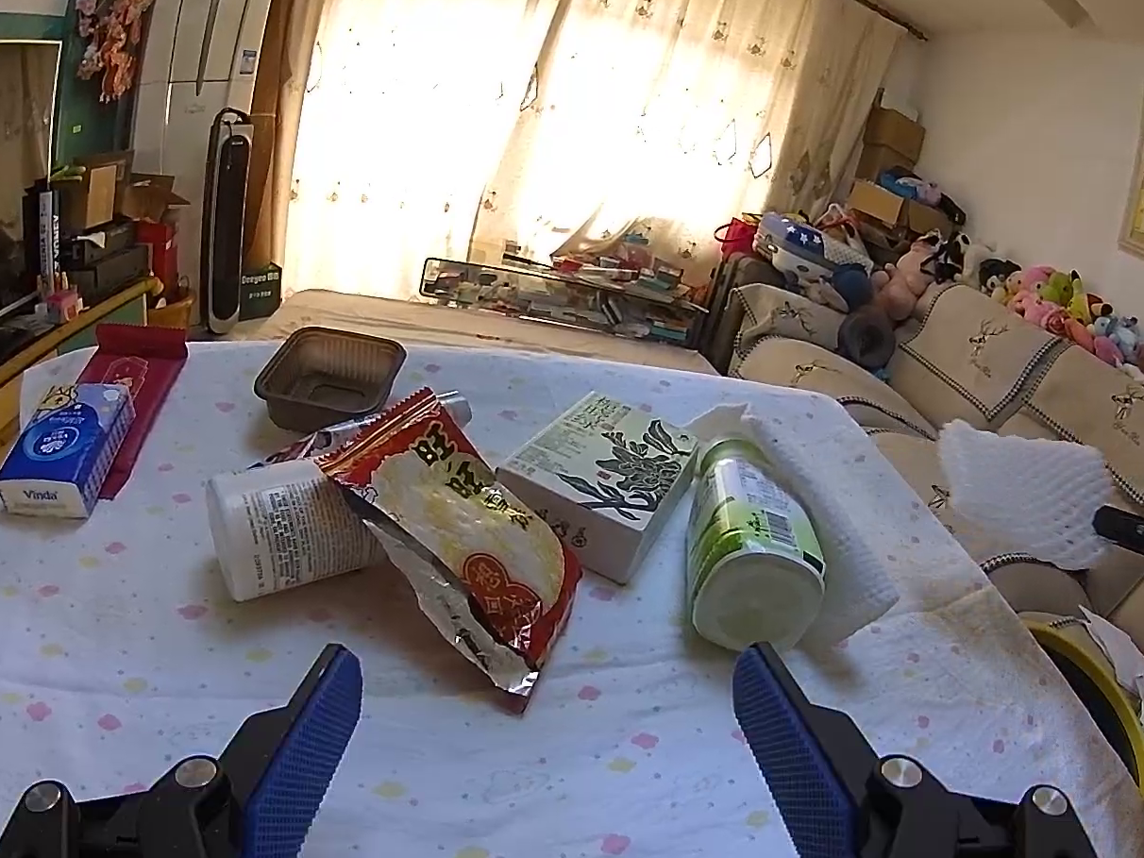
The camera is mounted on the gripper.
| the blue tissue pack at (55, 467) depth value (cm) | 19.4 |
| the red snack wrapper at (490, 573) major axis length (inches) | 4.2 |
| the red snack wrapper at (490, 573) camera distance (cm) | 20.4 |
